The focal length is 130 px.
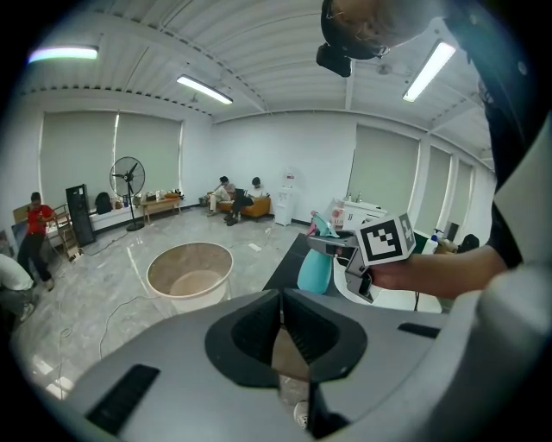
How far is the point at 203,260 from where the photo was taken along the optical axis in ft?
3.750

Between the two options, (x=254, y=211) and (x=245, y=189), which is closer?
(x=254, y=211)

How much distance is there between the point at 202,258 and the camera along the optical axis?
44.56 inches

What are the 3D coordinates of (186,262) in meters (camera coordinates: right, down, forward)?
(-0.858, 0.382, 1.063)

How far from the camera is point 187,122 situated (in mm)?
2611

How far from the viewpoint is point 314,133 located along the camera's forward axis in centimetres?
249.7

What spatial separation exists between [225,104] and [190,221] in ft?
9.879

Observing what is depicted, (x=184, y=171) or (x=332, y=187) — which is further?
(x=184, y=171)

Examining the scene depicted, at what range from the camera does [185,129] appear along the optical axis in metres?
2.639

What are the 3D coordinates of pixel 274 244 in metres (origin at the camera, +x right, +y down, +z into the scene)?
(-0.044, 0.387, 2.164)

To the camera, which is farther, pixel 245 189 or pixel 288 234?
pixel 245 189

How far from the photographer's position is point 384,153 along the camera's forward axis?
2.110m

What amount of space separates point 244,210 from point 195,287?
6.868 ft

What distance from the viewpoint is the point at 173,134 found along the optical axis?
2.475 m

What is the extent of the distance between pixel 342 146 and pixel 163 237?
3865 millimetres

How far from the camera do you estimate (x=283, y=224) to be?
3.008 meters

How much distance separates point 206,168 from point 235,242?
9.663ft
